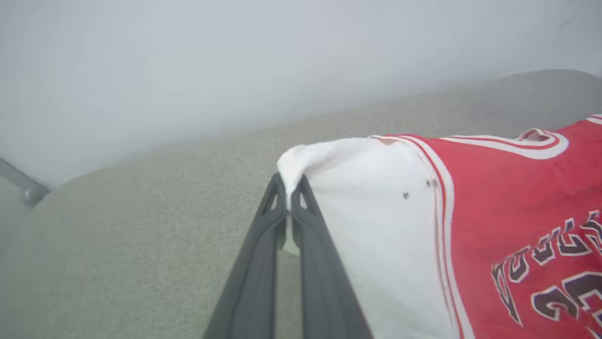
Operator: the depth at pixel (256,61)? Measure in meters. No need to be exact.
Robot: Its depth is about 0.44 meters.
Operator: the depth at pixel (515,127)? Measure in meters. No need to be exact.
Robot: Its depth is about 0.33 meters.
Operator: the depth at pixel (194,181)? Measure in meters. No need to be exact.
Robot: Its depth is about 0.31 meters.
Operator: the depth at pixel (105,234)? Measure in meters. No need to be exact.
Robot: Its depth is about 0.27 meters.
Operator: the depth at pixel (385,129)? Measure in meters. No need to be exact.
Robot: Its depth is about 0.35 meters.
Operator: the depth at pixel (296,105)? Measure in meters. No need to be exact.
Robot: Its depth is about 0.53 meters.
